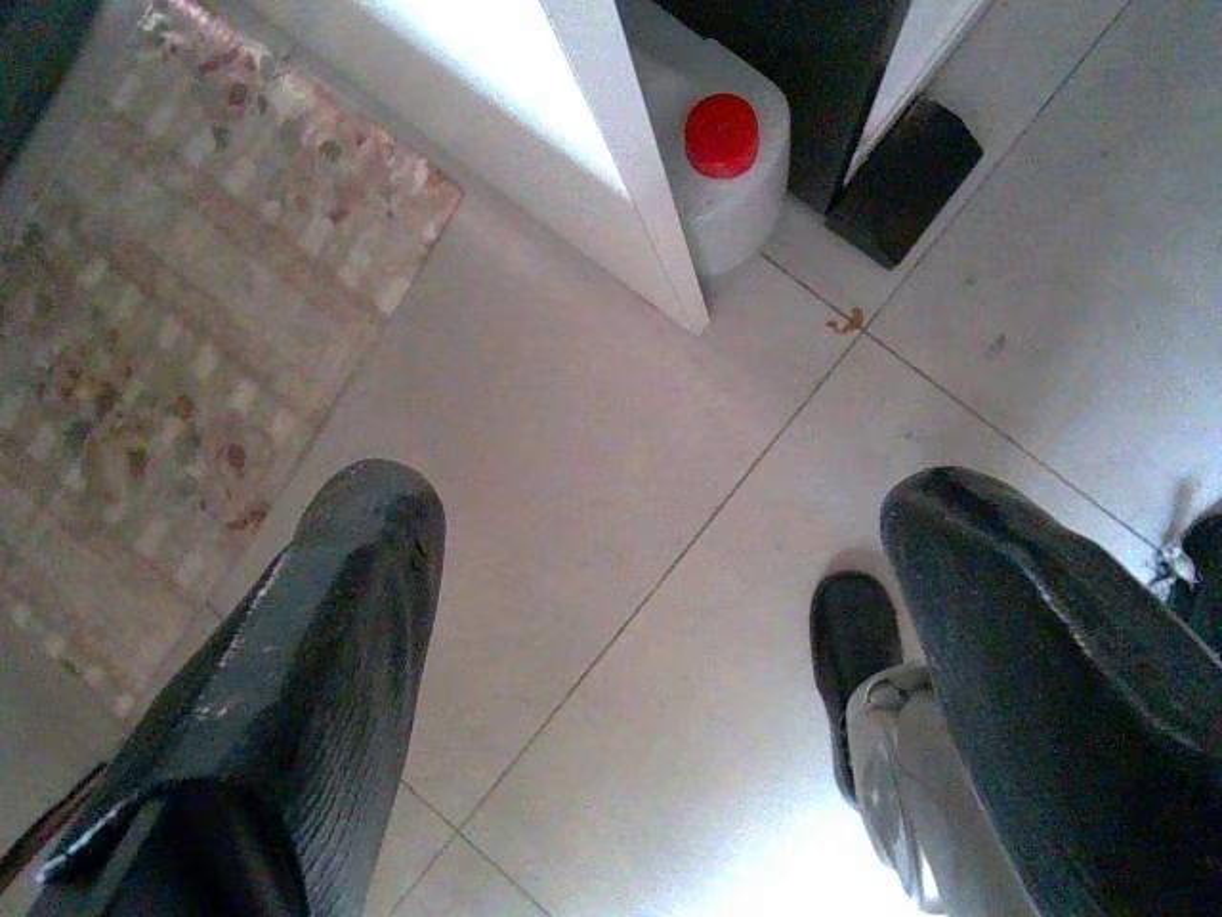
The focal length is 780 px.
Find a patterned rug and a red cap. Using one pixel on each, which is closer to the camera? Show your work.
Patterned rug: pixel (226, 237), depth ≈ 76.1 cm
Red cap: pixel (722, 125), depth ≈ 42.5 cm
Compare the depths: 42.5 < 76.1
Closer to the camera: red cap
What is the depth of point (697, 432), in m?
0.67
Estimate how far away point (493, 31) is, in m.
0.22
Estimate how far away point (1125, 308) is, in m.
0.61
